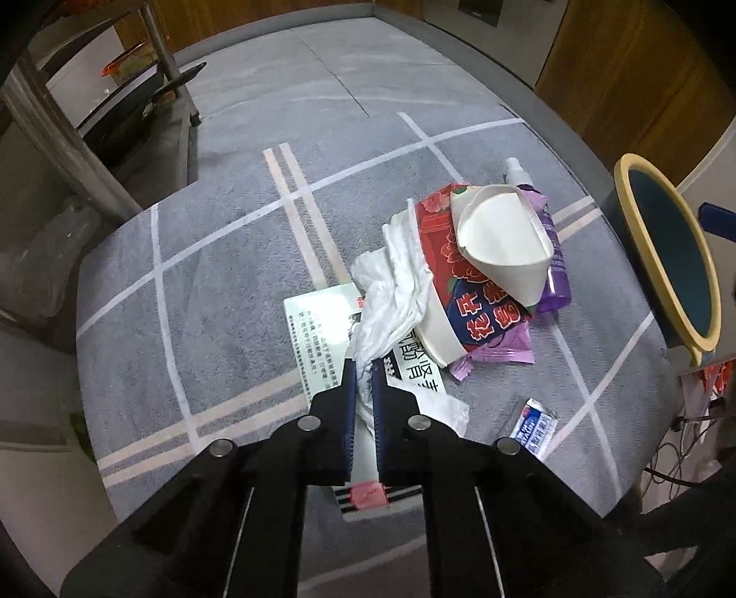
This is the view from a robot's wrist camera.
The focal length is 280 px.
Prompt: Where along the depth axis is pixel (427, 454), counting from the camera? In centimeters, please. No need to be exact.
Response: about 7 cm

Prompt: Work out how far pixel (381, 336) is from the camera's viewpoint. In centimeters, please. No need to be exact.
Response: about 13 cm

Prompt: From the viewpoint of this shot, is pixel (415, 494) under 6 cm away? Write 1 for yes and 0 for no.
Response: 0

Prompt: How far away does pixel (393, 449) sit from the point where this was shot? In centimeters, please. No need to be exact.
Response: about 7 cm

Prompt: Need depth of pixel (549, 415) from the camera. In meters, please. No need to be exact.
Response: about 0.13 m

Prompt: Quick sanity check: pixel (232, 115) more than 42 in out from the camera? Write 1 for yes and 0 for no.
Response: 0

